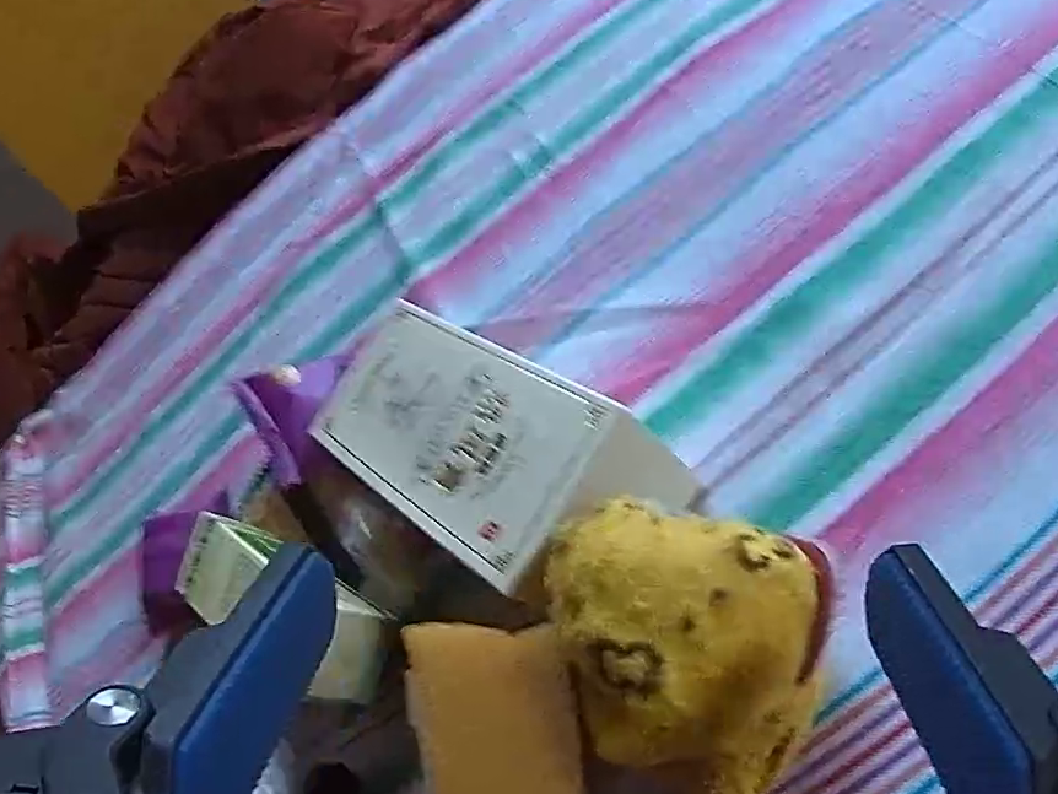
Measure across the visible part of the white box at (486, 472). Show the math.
True size ≈ 5.2 cm
Opposite edges: (431, 540), (563, 378)
Size in pixels = √((563 − 431)² + (540 − 378)²) = 209 px
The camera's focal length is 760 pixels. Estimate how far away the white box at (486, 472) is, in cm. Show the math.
Distance = focal length × true size ÷ size in pixels = 760 × 5.2 ÷ 209 = 18.9 cm
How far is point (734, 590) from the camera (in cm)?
13.0
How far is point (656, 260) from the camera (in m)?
0.256
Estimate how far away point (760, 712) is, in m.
0.131
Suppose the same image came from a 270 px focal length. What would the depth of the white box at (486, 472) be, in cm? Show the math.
Distance = focal length × true size ÷ size in pixels = 270 × 5.2 ÷ 209 = 6.7 cm
